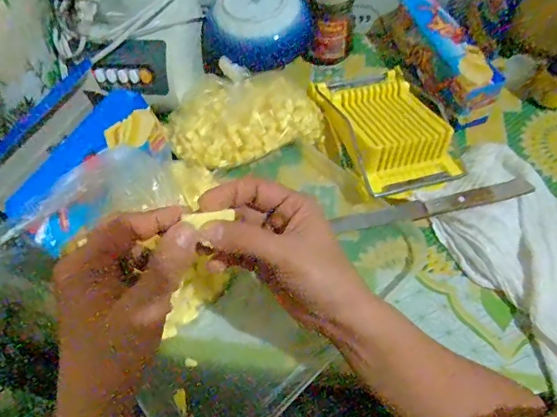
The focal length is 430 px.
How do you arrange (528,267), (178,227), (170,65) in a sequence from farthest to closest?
(170,65), (528,267), (178,227)

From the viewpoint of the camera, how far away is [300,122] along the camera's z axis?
50.5 cm

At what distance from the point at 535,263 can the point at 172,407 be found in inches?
14.49

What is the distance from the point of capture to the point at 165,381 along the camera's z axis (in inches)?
15.13

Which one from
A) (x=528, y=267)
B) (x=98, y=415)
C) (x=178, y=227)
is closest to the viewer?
(x=178, y=227)

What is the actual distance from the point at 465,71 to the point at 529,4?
0.387 feet

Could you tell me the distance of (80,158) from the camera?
41.5 centimetres

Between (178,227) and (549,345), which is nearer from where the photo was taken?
(178,227)

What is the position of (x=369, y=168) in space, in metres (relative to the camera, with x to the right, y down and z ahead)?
(0.098, -0.041, 0.472)

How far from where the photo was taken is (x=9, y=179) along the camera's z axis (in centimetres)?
43.8

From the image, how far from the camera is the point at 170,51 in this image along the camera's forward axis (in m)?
0.511

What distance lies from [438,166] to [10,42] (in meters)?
0.448

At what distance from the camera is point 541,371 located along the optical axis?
378 mm

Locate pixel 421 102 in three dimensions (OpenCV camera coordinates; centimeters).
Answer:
(17.1, -12.4, 52.5)

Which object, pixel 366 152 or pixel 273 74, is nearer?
pixel 366 152

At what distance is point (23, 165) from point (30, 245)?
0.365ft

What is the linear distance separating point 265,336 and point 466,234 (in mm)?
231

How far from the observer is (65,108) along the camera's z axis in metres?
0.480

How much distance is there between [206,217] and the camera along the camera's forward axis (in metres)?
0.280

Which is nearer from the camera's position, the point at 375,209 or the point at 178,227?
the point at 178,227

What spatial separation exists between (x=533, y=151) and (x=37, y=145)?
1.821ft

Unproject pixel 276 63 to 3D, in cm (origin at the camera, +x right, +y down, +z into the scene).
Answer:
(-0.2, -18.2, 56.5)

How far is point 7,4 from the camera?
0.412 m
